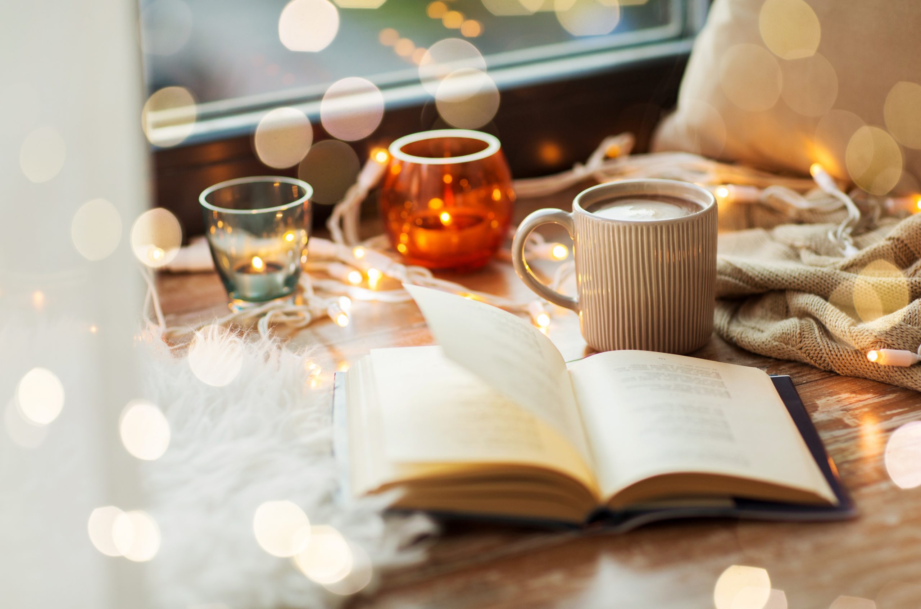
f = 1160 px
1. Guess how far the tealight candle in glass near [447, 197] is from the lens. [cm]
84 centimeters
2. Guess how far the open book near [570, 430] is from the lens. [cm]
59 centimeters
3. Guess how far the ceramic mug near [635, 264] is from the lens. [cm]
68 centimeters
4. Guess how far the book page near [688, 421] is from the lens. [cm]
61 centimeters
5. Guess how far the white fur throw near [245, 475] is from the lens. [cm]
59 centimeters
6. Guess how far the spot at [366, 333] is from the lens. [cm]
78 centimeters
